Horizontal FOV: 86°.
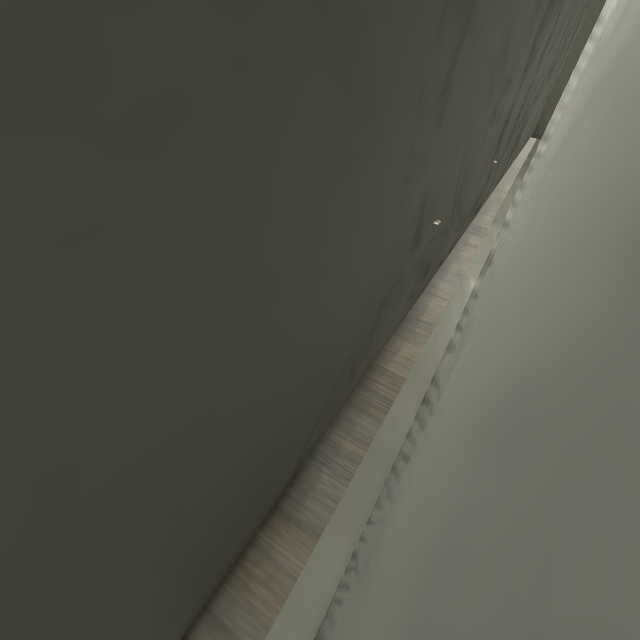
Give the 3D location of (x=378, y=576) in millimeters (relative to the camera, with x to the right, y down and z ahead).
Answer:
(18, 79, 106)

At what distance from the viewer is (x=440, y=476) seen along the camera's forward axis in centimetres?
7.9

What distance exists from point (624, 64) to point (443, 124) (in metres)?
0.557

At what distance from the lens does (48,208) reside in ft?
0.426

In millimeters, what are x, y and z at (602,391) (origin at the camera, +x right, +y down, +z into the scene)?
(21, 5, 26)

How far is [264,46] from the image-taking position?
0.187 m

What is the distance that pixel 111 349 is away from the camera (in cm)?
18.1

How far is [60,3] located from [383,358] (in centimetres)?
94.9

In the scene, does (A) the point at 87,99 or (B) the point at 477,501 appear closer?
(B) the point at 477,501

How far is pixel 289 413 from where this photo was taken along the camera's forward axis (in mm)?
491

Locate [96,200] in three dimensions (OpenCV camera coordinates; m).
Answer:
(-0.093, -0.050, 0.144)

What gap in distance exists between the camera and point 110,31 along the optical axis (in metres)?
0.124

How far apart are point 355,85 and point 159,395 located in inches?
11.22

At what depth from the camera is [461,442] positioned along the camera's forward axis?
0.240ft

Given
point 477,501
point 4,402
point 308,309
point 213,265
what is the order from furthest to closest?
1. point 308,309
2. point 213,265
3. point 4,402
4. point 477,501

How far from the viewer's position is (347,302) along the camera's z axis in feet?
1.690

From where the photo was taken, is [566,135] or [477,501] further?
[566,135]

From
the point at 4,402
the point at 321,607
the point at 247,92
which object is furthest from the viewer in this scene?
the point at 321,607

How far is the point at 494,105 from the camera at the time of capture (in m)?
0.969

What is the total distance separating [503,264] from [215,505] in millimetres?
383

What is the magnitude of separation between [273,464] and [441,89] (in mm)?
602

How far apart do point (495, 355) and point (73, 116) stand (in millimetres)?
161
